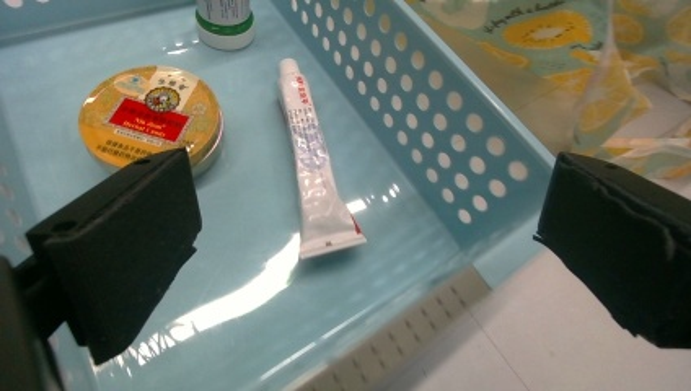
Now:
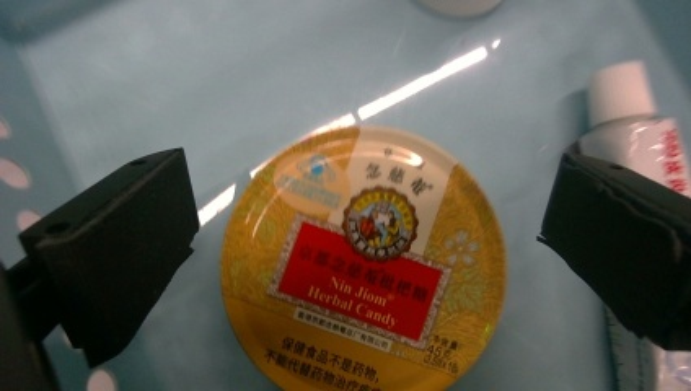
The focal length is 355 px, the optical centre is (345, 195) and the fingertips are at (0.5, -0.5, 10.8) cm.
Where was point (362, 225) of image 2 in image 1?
[154, 100]
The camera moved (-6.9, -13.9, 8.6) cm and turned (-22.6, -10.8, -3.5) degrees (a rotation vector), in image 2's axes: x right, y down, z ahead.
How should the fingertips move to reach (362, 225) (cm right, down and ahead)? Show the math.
In image 1: (154, 100)
Lens distortion: small
Corrected for the turn = (154, 100) rotated by (22.6, 10.8, 3.5) degrees = (215, -73)
Disparity in y = -73 - 225 = -298 px
Pixels from centre = -73 - 195 = -268 px
Depth = (focal length * move down - pixels from centre * move ahead) / disparity = (355 * (-13.9) - (-268) * 8.6) / (-298) = (-4934.5 - (-2304.8)) / (-298) = -2629.7 / (-298) = 8.8 cm
Right of the camera = (x - centre x) * depth / focal length = (362 - 345) * 8.8 / 355 = 0.4 cm
Down from the camera = (y - centre y) * depth / focal length = (225 - 195) * 8.8 / 355 = 0.7 cm
From the fingertips = (right, down, depth) - fingertips = (0.4, 0.7, 8.8) - (0.5, -0.5, 10.8) = (-0.1, 1.2, -2.0) cm
Would closing now pinch that exact spot? yes
